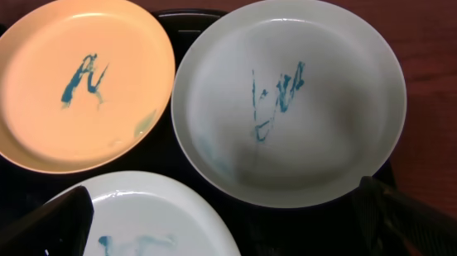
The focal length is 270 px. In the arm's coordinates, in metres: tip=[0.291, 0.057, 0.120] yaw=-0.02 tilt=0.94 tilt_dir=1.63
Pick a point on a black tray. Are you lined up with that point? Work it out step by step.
Black tray: pixel (170, 157)
Spot straight below the gripper: (232, 229)
Gap right in the image: about -0.052 m
Gap up in the image: about 0.058 m
Image right, in the arm's axes = (cos(yaw), sin(yaw)) = (cos(-0.02), sin(-0.02)) = (1.000, -0.020)
Image up, in the arm's axes = (-sin(yaw), cos(yaw)) = (0.020, 1.000)
Move = gap right * image right + gap up * image up = -0.052 * (1.000, -0.020) + 0.058 * (0.020, 1.000) = (-0.051, 0.059) m
Goal = tip + move = (0.291, 0.057) + (-0.051, 0.059) = (0.240, 0.116) m
Distance to move = sqrt((-0.051)^2 + 0.059^2) = 0.078 m
Lined up (within 0.02 m)? 0.078 >= 0.02, so no
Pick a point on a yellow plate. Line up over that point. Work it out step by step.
Yellow plate: pixel (74, 82)
Spot straight below the gripper: (232, 229)
Gap right in the image: about -0.151 m
Gap up in the image: about 0.130 m
Image right, in the arm's axes = (cos(yaw), sin(yaw)) = (cos(-0.02), sin(-0.02)) = (1.000, -0.020)
Image up, in the arm's axes = (-sin(yaw), cos(yaw)) = (0.020, 1.000)
Move = gap right * image right + gap up * image up = -0.151 * (1.000, -0.020) + 0.130 * (0.020, 1.000) = (-0.148, 0.133) m
Goal = tip + move = (0.291, 0.057) + (-0.148, 0.133) = (0.143, 0.190) m
Distance to move = sqrt((-0.148)^2 + 0.133^2) = 0.199 m
Lined up already (within 0.02 m)? 0.199 >= 0.02, so no
